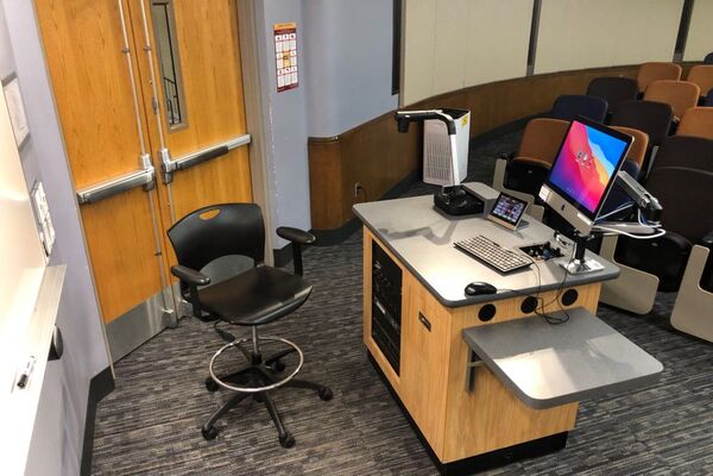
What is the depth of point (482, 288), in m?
1.89
